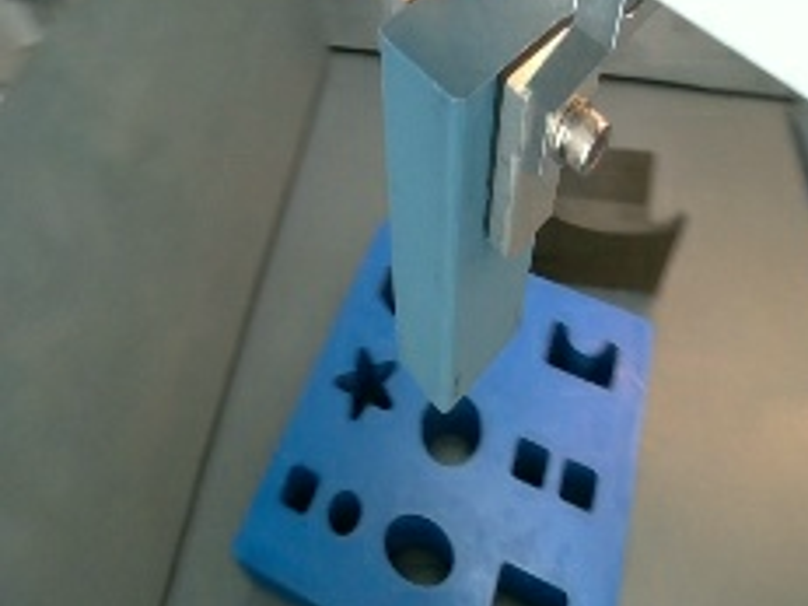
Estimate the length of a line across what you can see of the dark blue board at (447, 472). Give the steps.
Physical size ≈ 22.4 cm
Edge pixels: (295, 412), (623, 543)
Size in pixels = √((623 − 295)² + (543 − 412)²) = 353 px
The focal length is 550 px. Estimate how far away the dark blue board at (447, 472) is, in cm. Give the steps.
Distance from the camera = focal length × physical size ÷ size in pixels = 550 × 22.4 ÷ 353 = 34.9 cm
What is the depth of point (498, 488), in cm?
35.5
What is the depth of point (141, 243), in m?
0.413
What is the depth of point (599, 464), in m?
0.362
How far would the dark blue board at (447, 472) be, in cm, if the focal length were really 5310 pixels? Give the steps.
Distance from the camera = focal length × physical size ÷ size in pixels = 5310 × 22.4 ÷ 353 = 337.0 cm
